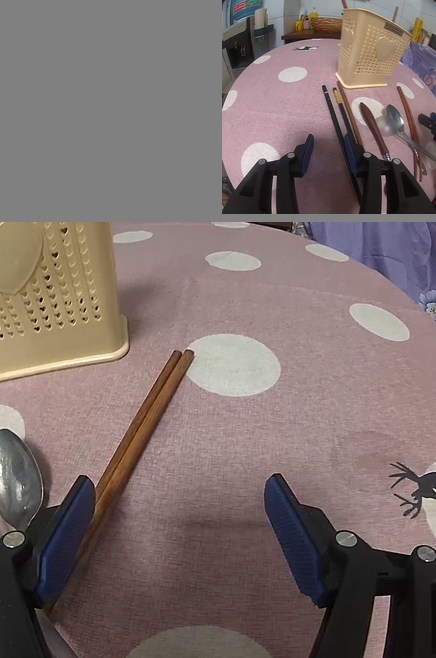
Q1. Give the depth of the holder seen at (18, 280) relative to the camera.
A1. 5.3 in

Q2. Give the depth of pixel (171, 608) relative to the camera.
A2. 4.7 in

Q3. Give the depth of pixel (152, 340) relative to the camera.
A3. 8.8 in

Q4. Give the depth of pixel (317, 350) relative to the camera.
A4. 9.0 in

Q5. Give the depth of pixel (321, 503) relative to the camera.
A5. 6.0 in

